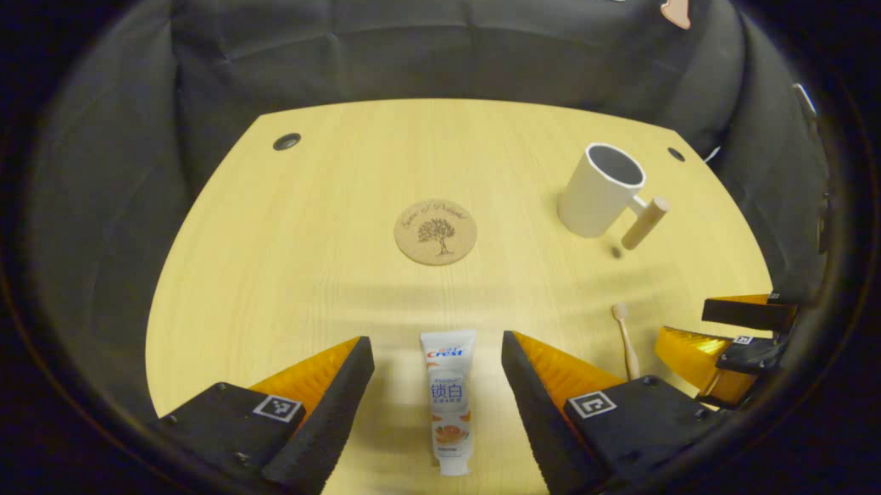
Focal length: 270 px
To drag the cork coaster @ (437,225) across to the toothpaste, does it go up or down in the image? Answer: down
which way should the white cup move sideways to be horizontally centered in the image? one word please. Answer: left
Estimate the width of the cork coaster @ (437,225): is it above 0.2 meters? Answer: No.
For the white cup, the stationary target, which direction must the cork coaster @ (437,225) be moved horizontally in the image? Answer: right
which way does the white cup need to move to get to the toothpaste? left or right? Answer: left
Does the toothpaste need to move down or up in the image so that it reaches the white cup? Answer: up
